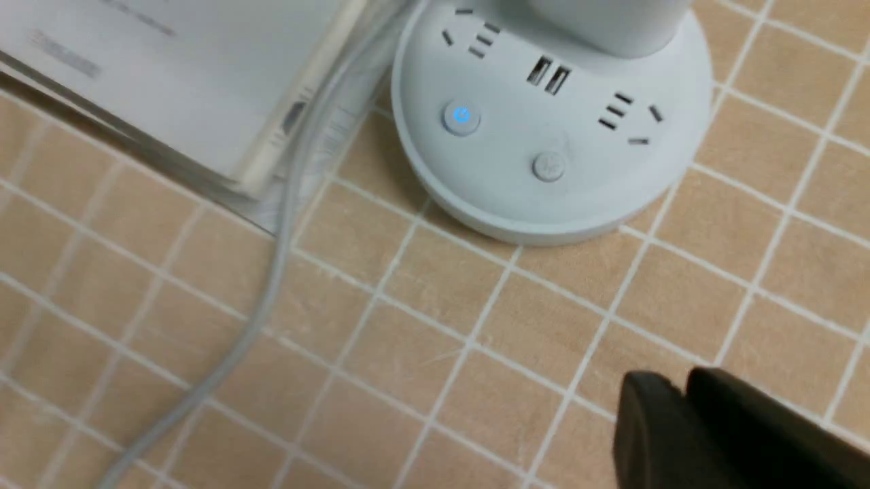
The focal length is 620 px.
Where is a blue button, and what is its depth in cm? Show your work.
Location: (460, 117)
Edges: (442, 117), (480, 117)
Size in pixels = 480 − 442 = 38 px
True size ≈ 1.6 cm
Depth = focal length × true size / size in pixels = 620 × 1.6 / 38 = 26.1 cm
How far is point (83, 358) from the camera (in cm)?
28.9
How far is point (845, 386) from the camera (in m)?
0.262
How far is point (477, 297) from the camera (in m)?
0.279
